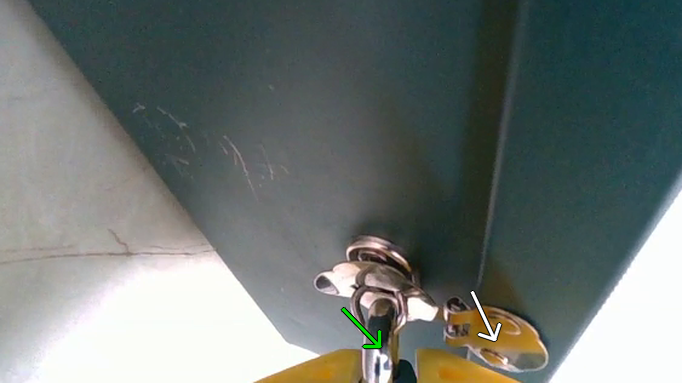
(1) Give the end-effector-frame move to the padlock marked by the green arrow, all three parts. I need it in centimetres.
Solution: 0.1 to the left; 2.1 up; 1.4 back
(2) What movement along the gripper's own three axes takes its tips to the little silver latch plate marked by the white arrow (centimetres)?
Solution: 2.0 to the right; 1.2 up; 0.3 back
